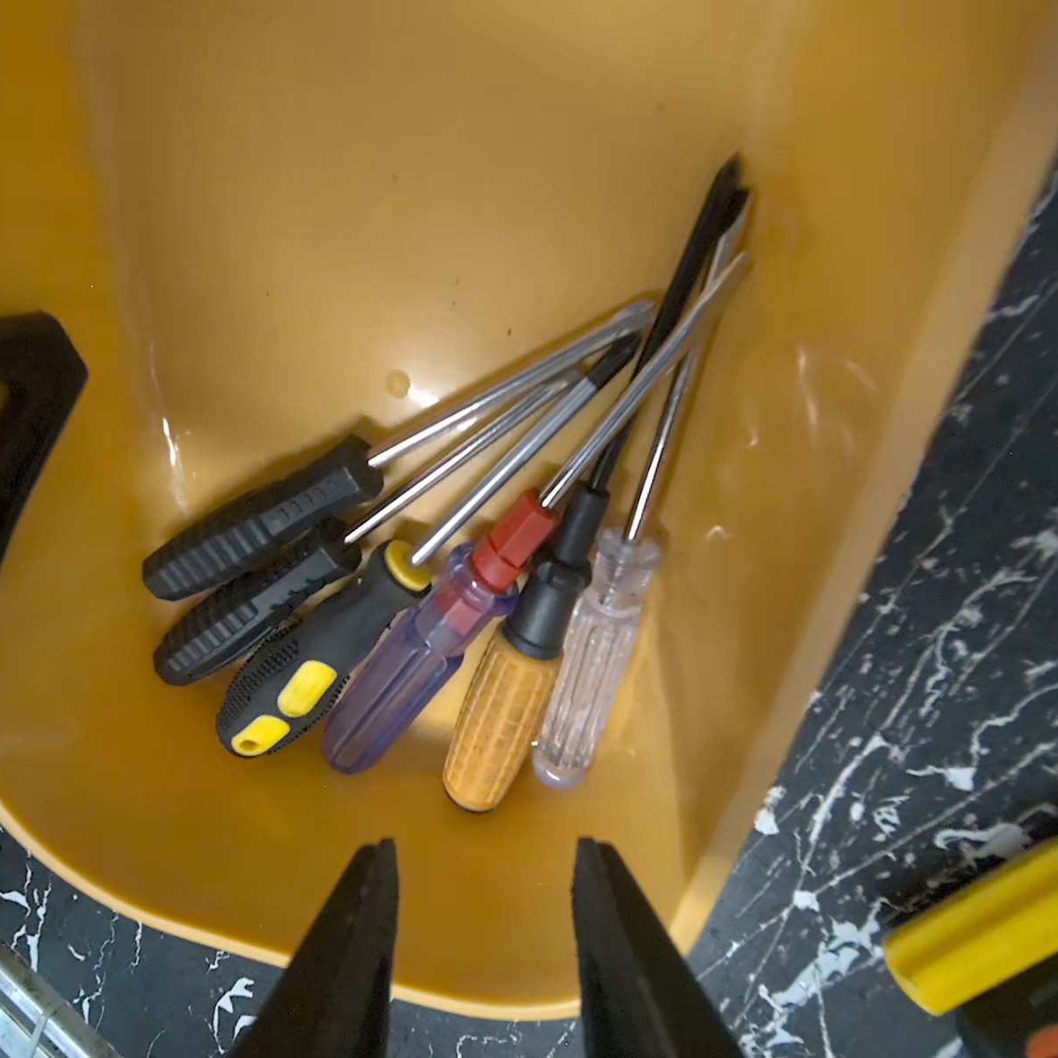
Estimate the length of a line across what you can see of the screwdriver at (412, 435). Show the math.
True size ~ 14.5 cm
Opposite edges: (148, 588), (649, 299)
Size in the image = sqrt((649 - 148)**2 + (588 - 299)**2) = 578 px
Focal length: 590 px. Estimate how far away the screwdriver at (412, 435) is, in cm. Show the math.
Depth = focal length * true size / size in the image = 590 * 14.5 / 578 = 14.8 cm
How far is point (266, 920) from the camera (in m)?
0.150
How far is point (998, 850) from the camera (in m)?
0.154
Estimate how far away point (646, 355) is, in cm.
13.2
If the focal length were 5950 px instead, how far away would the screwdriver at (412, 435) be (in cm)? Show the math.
Depth = focal length * true size / size in the image = 5950 * 14.5 / 578 = 149.3 cm
